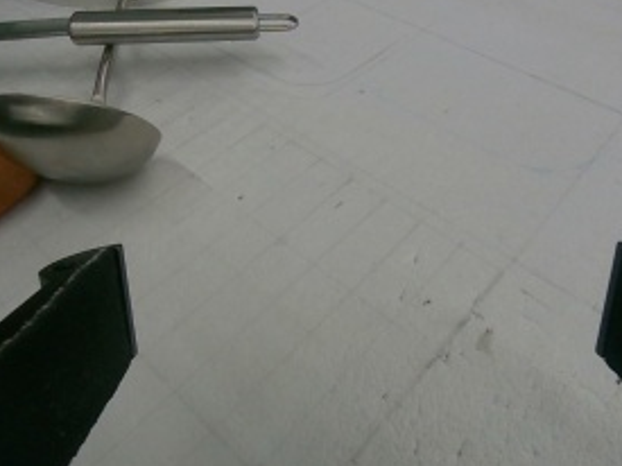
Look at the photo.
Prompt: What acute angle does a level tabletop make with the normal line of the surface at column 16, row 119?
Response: 43°

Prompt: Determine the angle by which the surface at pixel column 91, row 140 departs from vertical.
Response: 9°

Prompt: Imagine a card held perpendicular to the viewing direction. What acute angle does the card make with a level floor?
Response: 39°

